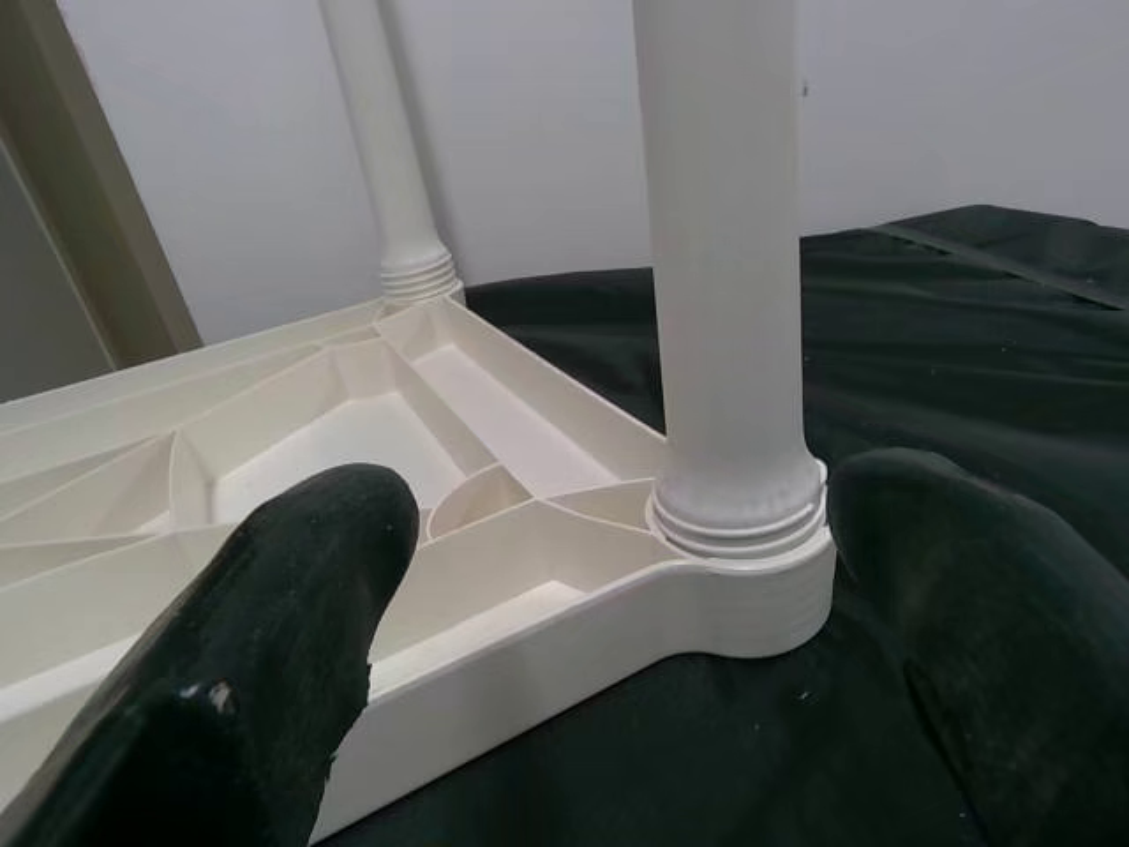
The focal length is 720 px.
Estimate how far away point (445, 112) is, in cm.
49.9
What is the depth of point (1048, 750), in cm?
6.3
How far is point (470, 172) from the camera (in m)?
0.512
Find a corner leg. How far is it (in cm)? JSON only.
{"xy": [724, 265], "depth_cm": 18.2}
